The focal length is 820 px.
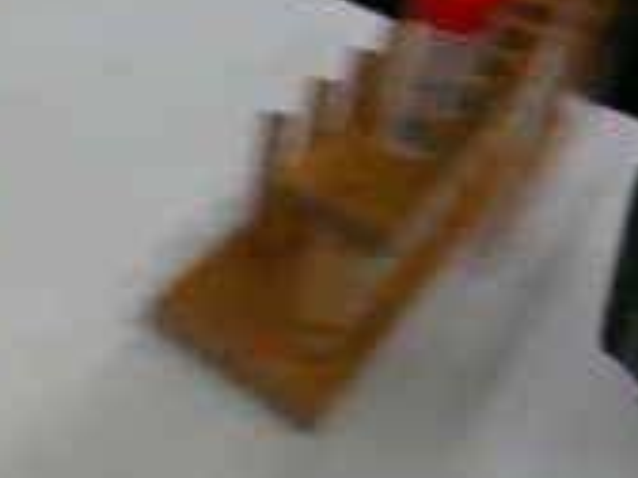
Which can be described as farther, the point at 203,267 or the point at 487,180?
the point at 487,180

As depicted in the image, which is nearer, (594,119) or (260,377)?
(260,377)

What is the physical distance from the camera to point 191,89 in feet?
1.32

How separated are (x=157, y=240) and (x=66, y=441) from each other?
97 millimetres

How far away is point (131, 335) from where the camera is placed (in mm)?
278

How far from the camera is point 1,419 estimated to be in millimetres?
241

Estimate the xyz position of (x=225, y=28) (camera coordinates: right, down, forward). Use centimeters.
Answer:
(-5.2, -11.9, 45.6)

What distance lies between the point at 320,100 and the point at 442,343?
98 mm

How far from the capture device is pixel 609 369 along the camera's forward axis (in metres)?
0.33

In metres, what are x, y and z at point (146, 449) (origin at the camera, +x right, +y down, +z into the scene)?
(-0.052, 0.064, 0.248)

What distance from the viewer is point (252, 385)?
0.881ft

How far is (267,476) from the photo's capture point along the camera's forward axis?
0.835 ft

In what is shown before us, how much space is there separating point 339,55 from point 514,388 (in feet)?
0.73

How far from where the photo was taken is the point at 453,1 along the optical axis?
0.22 metres

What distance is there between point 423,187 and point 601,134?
0.844 ft

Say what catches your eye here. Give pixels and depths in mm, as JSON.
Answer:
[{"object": "stepped stand", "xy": [362, 225], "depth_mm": 217}]

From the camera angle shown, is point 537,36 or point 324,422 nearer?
point 324,422

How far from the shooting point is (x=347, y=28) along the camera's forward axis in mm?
487
